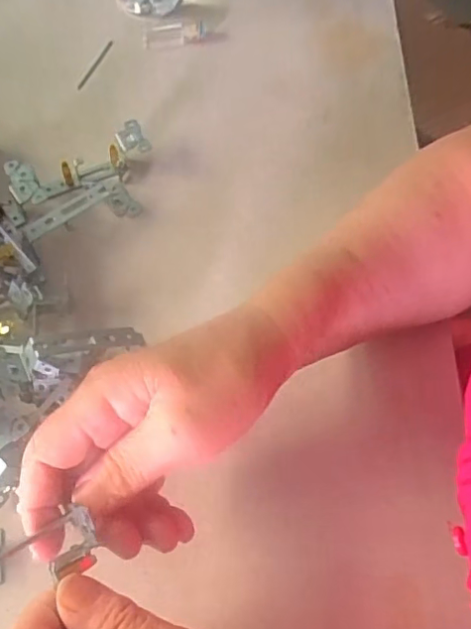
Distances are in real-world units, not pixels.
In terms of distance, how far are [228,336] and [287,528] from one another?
0.14m

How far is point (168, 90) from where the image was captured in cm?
49.3

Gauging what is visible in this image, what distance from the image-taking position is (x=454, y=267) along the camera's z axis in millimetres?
353

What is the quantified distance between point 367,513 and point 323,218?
0.21 meters

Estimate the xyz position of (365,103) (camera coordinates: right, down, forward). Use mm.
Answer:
(103, -168, 504)

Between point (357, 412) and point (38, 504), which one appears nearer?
point (38, 504)

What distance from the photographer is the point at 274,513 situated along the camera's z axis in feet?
1.05

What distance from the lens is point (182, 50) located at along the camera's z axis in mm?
519

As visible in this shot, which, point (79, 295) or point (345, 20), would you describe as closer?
point (79, 295)

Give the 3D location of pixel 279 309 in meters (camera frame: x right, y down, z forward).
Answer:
(0.020, -0.001, 0.269)

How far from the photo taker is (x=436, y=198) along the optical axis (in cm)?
34.4

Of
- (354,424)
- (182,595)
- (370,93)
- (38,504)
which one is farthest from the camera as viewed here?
(370,93)

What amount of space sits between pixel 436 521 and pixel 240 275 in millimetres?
204

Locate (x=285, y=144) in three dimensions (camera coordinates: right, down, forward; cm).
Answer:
(3.6, -13.0, 47.2)

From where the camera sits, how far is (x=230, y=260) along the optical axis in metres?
0.41

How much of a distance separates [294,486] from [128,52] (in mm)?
402

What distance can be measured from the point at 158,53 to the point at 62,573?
1.493 ft

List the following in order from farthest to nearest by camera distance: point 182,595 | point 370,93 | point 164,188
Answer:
point 370,93 > point 164,188 > point 182,595

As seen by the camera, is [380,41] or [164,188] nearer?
[164,188]

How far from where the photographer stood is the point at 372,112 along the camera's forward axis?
50.0 cm

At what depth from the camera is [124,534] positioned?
245 mm

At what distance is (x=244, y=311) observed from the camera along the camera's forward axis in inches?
10.44

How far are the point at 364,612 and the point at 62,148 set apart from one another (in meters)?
0.40
